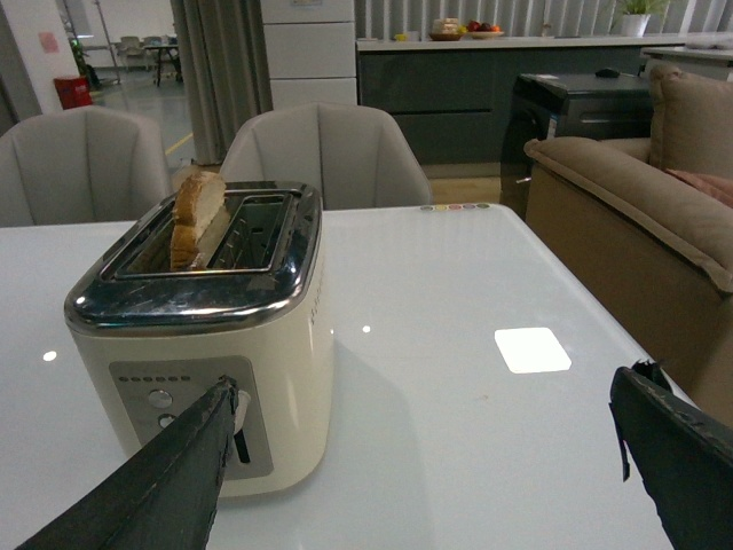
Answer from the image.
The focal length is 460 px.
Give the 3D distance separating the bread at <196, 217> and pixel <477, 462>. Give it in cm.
30.4 cm

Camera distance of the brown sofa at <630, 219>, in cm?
118.5 cm

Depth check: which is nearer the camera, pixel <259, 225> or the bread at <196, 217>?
the bread at <196, 217>

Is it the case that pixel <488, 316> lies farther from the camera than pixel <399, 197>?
no

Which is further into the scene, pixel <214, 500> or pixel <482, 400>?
pixel <482, 400>

